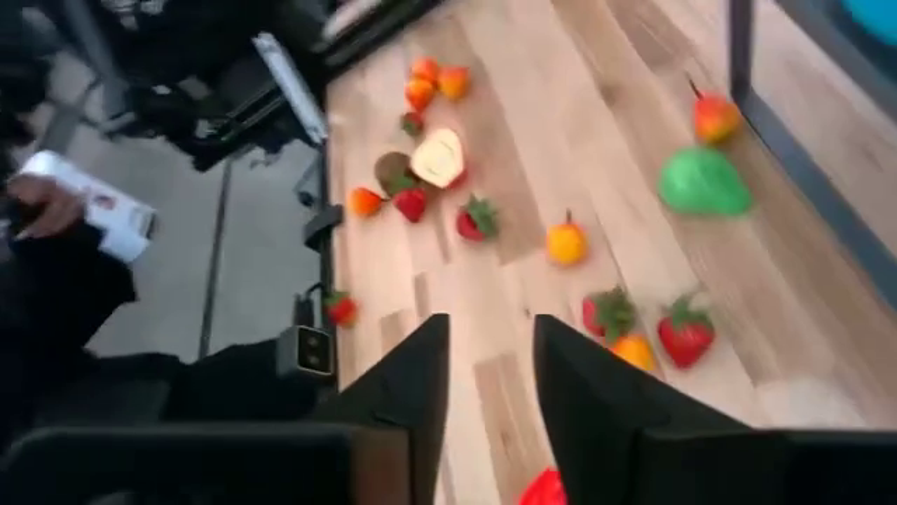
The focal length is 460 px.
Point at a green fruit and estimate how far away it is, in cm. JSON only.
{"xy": [702, 187], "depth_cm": 31.5}
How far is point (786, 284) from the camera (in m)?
0.281
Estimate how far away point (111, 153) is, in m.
3.371
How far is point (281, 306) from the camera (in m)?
1.917
